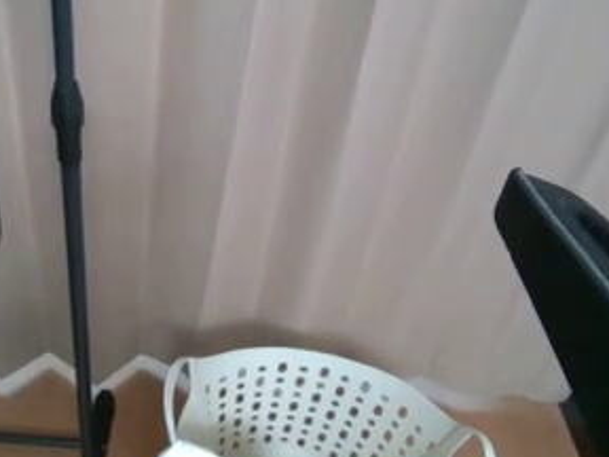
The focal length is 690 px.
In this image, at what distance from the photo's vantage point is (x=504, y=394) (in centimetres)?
157.2

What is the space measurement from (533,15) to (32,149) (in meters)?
0.756

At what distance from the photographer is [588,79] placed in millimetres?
1007

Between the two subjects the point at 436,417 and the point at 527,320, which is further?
the point at 527,320

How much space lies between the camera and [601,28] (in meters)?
0.953

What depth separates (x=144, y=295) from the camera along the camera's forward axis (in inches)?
51.64

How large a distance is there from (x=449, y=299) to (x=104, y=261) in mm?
643

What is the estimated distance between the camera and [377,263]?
1.243 metres

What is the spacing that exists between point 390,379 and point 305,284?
230 millimetres

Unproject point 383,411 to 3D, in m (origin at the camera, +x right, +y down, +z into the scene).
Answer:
(0.128, 0.309, 1.183)

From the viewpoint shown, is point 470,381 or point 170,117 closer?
point 170,117

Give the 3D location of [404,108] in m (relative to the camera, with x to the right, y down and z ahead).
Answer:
(0.140, -0.172, 1.015)

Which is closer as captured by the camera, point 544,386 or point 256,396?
point 256,396

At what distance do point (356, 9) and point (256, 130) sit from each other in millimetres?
230

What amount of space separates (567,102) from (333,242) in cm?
41.4

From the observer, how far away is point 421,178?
3.657ft

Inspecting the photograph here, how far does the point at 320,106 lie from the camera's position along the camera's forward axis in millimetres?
1004

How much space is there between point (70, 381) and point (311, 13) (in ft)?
3.025

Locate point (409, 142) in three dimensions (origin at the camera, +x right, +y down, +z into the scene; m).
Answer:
(0.152, -0.129, 1.060)

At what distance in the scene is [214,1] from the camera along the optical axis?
0.878m

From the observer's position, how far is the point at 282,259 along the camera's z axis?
1.220 meters
